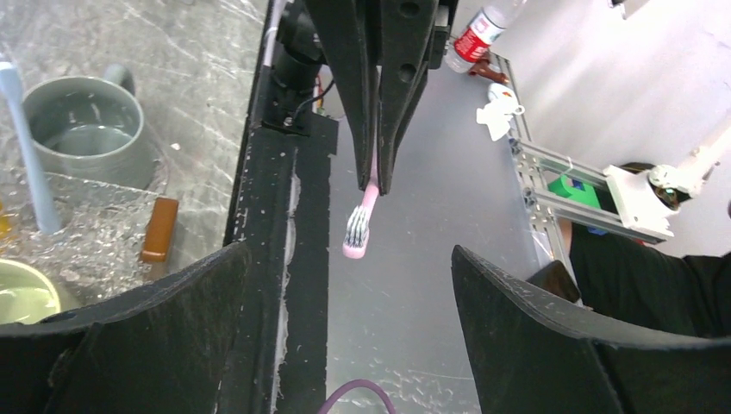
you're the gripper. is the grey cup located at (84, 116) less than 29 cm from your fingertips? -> No
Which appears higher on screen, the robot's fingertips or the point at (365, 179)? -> The point at (365, 179)
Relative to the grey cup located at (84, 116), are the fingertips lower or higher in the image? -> Lower
